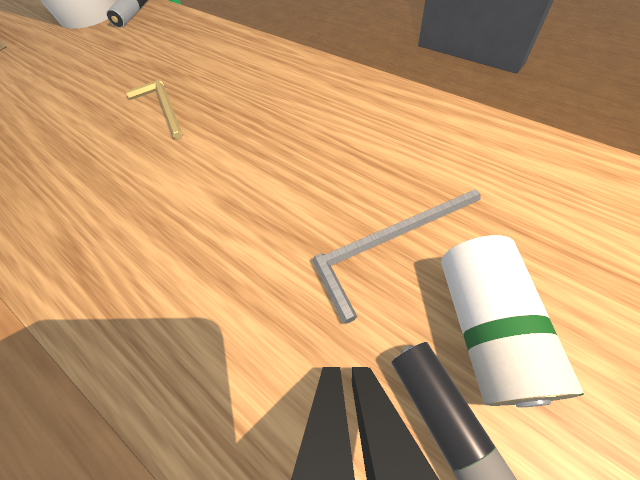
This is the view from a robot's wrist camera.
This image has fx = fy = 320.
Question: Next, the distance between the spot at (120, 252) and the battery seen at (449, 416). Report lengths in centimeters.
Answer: 15 centimeters

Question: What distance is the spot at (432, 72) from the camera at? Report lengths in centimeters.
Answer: 143 centimeters

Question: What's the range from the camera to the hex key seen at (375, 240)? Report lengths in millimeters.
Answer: 137 millimeters

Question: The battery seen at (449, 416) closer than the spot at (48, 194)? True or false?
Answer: True

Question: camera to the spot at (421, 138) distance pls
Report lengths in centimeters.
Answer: 17 centimeters

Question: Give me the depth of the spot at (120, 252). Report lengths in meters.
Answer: 0.15 meters

